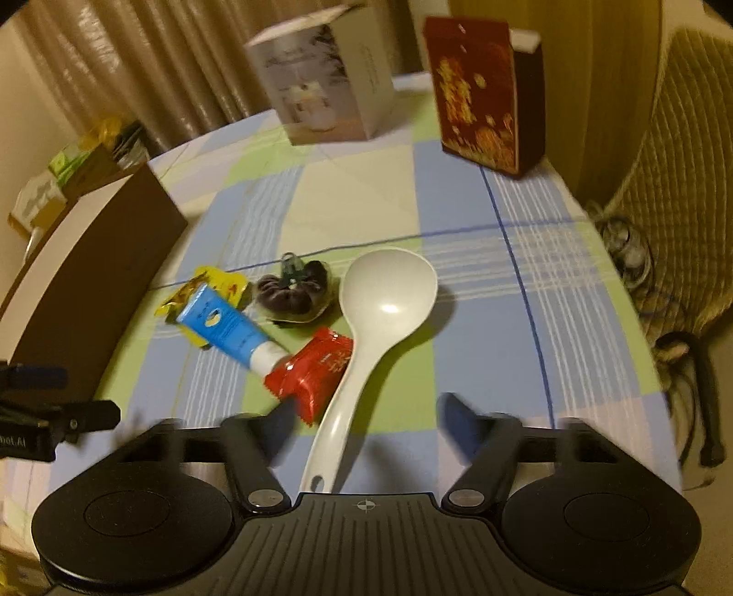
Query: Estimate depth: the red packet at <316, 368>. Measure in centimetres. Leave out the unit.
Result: 22.2
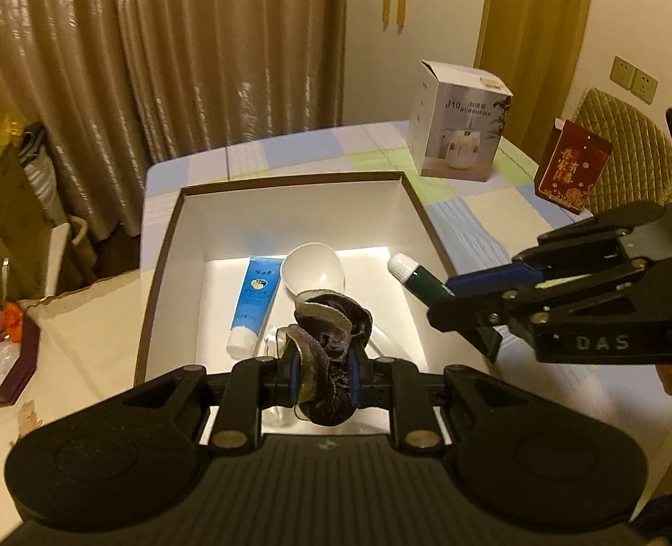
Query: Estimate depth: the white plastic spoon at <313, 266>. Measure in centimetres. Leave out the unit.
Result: 37.7
